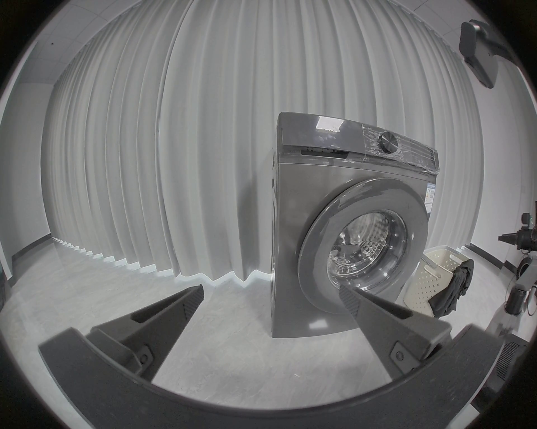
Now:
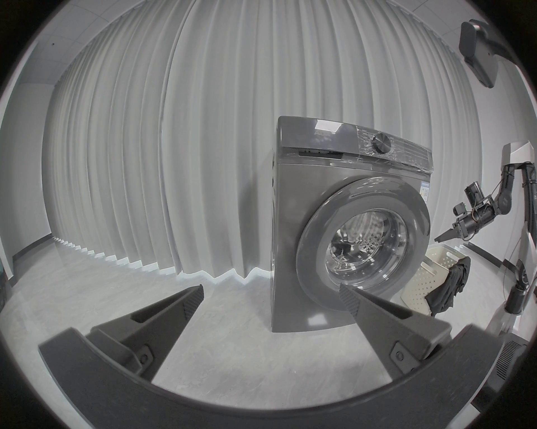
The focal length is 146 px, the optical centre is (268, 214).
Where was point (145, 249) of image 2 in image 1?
[143, 251]
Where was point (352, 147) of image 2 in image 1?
[358, 145]
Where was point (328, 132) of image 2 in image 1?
[332, 130]
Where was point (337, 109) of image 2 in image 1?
[338, 107]
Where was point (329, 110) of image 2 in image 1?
[331, 108]
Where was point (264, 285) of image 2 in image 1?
[264, 288]
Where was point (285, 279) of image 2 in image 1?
[286, 283]
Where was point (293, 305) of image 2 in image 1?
[294, 311]
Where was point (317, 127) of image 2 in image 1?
[320, 125]
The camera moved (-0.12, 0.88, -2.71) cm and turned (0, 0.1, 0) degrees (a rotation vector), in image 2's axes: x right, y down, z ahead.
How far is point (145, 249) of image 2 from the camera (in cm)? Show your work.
Same point in image 1: (143, 251)
Lens distortion: too large to triangulate
Depth: about 90.7 cm
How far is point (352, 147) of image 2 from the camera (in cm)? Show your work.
Same point in image 1: (358, 145)
Lens distortion: too large to triangulate
Depth: about 33.4 cm
